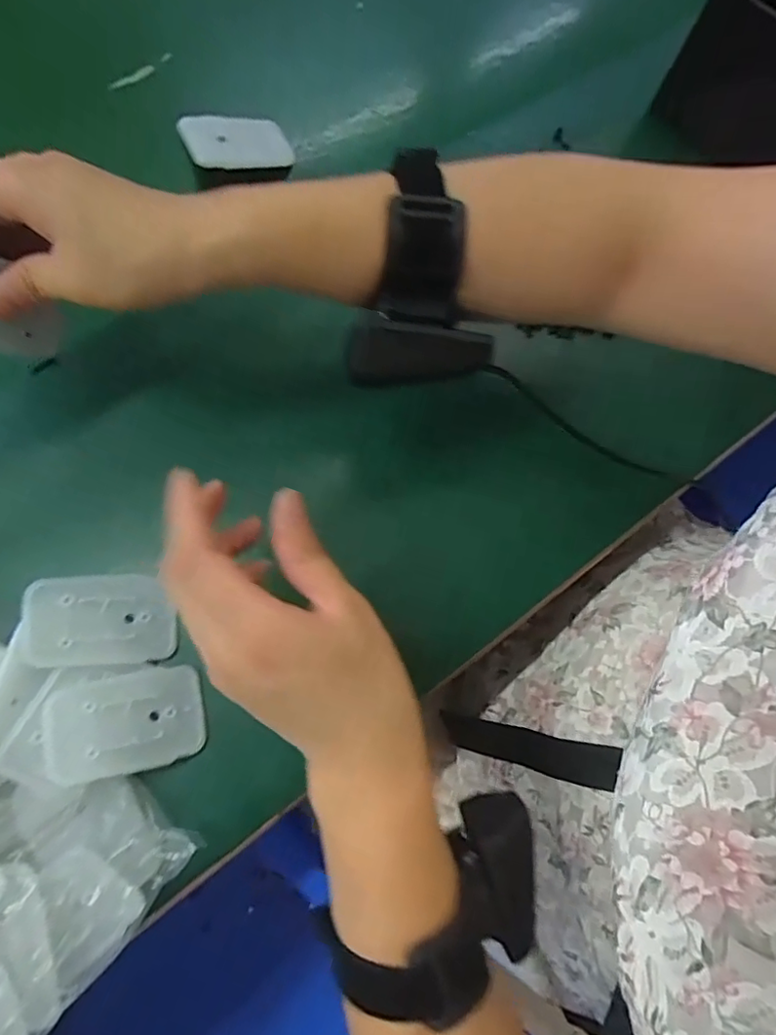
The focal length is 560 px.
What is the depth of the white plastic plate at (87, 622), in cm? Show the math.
Opposite edges: (16, 630), (176, 622)
Real size: about 8.2 cm
Size in the image = sqrt((176 - 16)^2 + (630 - 622)^2) = 160 px
Depth = focal length * real size / size in the image = 560 * 8.2 / 160 = 28.7 cm
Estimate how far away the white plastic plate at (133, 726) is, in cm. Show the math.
Opposite edges: (42, 740), (203, 708)
Real size: about 8.0 cm
Size in the image = sqrt((203 - 42)^2 + (740 - 708)^2) = 164 px
Depth = focal length * real size / size in the image = 560 * 8.0 / 164 = 27.3 cm
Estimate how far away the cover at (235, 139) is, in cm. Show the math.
Opposite edges: (181, 140), (291, 147)
Real size: about 7.4 cm
Size in the image = sqrt((291 - 181)^2 + (147 - 140)^2) = 110 px
Depth = focal length * real size / size in the image = 560 * 7.4 / 110 = 37.7 cm
